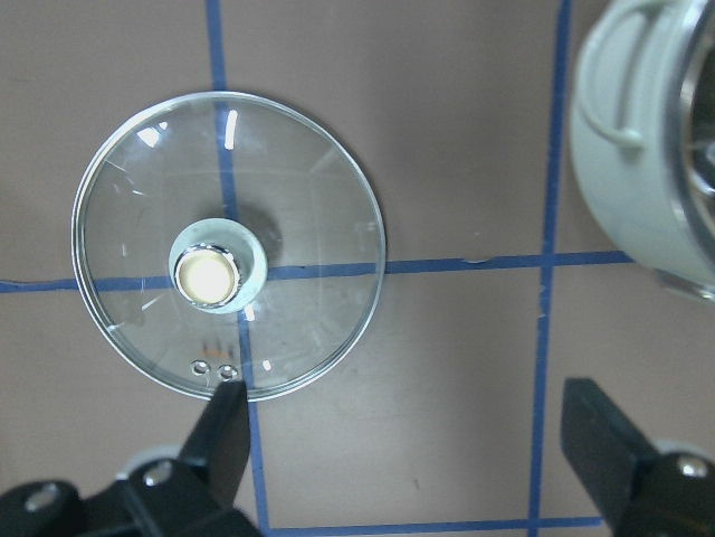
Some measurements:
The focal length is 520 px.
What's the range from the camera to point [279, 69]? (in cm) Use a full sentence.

The distance between the lens and point [279, 69] is 40.3 cm.

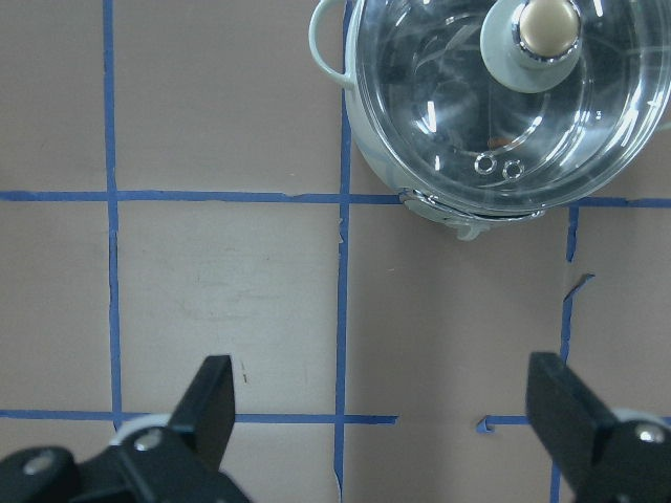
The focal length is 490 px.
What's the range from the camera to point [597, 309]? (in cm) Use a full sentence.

The distance between the lens and point [597, 309] is 51.8 cm.

